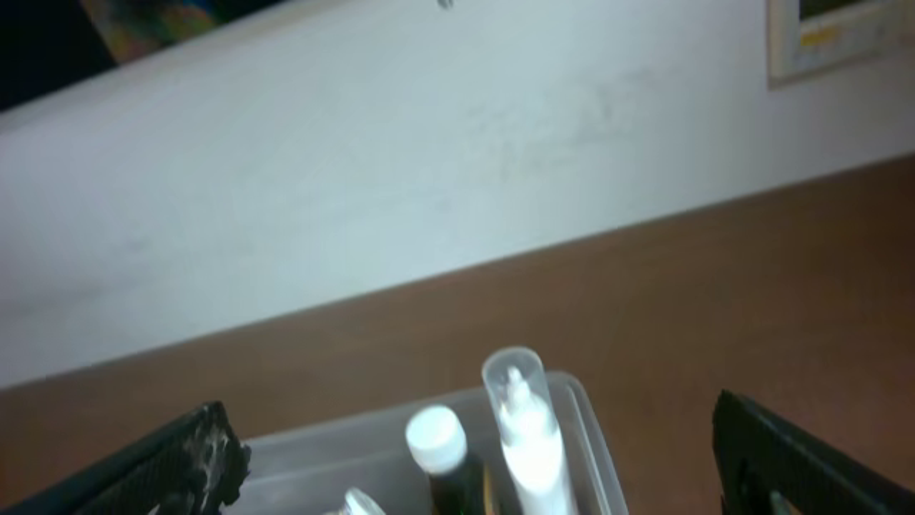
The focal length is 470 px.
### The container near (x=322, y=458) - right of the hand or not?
Nope

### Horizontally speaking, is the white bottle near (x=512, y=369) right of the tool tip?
Yep

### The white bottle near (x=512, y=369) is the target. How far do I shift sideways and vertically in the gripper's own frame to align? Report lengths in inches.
Right by 1.1 in and down by 2.9 in

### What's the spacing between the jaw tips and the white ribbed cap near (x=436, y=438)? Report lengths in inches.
Approx. 6.3 in

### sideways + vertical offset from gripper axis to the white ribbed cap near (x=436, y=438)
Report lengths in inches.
Left by 0.4 in and down by 4.6 in

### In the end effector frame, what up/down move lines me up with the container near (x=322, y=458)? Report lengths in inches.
Down by 7.3 in

